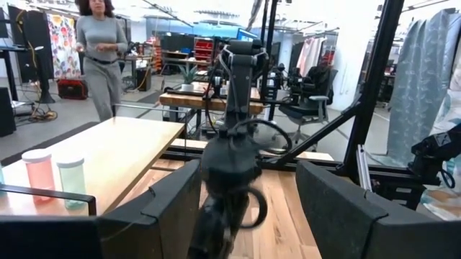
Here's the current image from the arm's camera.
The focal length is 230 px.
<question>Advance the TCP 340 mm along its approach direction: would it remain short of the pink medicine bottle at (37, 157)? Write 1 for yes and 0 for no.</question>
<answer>0</answer>
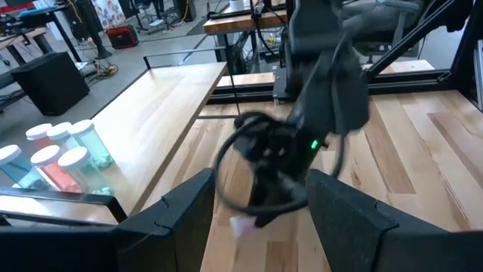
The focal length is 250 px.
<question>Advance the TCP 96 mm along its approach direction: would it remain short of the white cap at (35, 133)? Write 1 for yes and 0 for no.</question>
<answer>1</answer>
